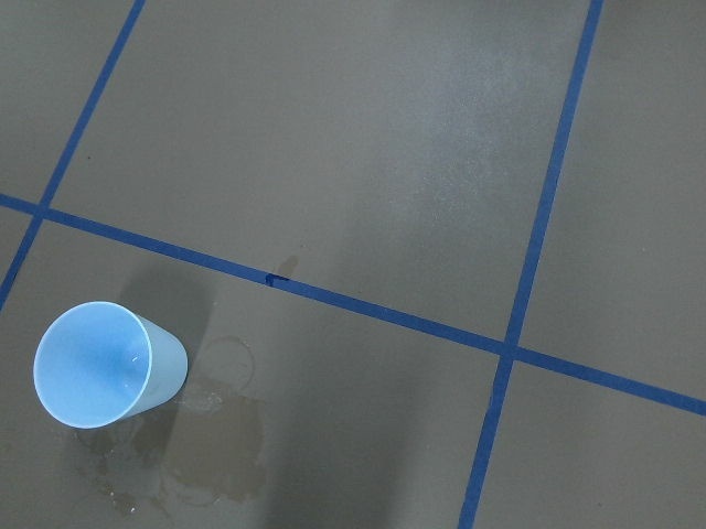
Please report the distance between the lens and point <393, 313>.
0.387 m or so.

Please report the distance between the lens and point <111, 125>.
0.442 m or so.

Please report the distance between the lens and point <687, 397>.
0.357 m or so.

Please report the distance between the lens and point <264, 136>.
0.428 m or so.

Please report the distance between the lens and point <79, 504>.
0.374 m or so.

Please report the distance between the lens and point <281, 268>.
0.402 m or so.

